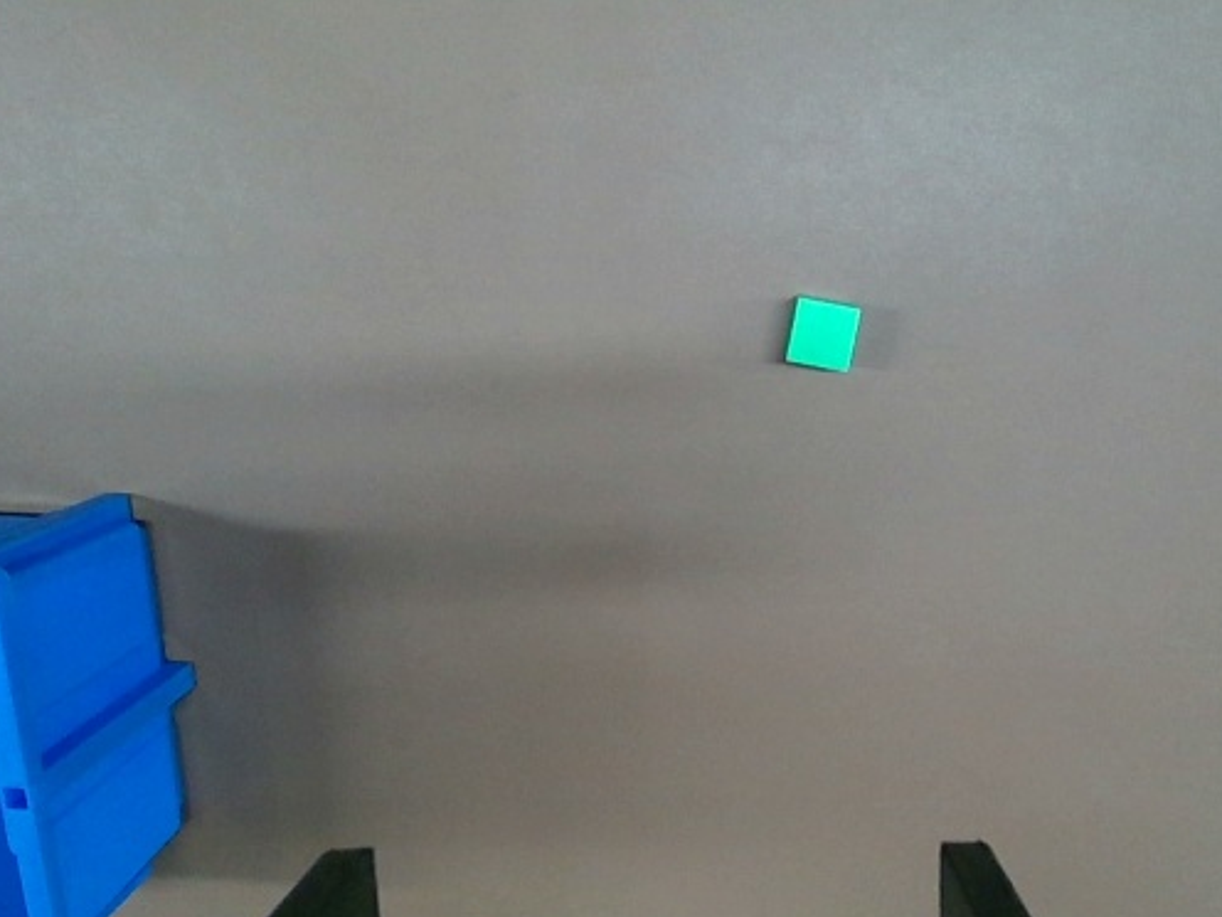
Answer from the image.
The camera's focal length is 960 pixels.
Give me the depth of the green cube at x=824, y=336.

20.6 inches

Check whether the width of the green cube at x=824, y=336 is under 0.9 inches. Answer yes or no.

No

